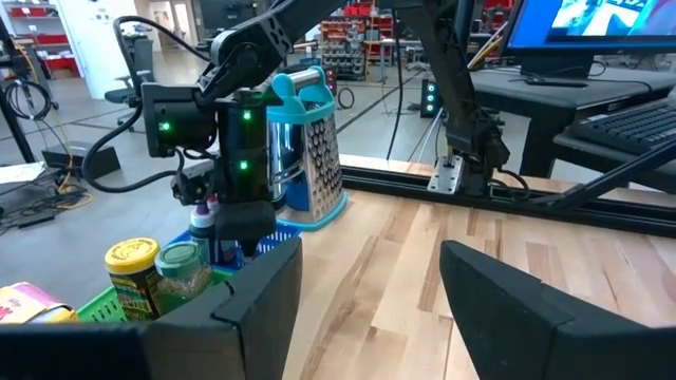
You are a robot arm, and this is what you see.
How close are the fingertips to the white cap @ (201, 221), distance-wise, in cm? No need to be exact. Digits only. 36
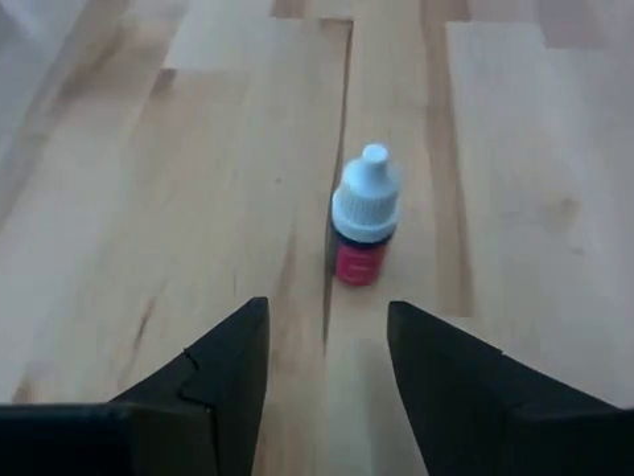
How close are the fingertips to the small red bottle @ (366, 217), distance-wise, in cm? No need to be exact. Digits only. 3
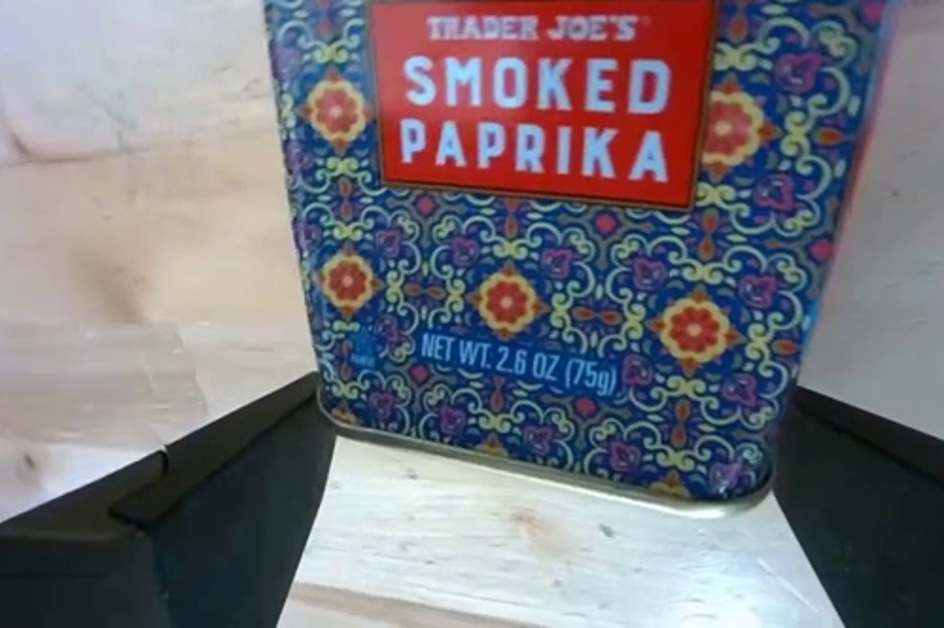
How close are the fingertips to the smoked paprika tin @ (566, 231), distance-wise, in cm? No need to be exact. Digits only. 4
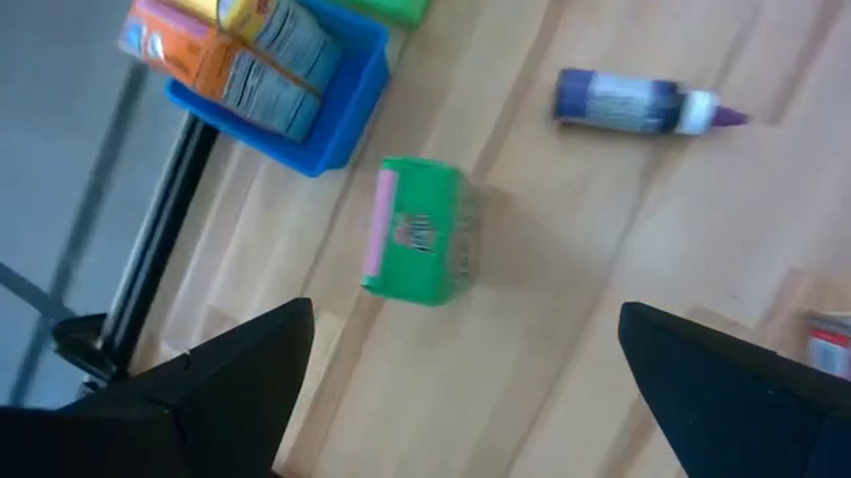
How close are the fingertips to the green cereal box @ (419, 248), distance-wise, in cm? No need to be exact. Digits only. 11
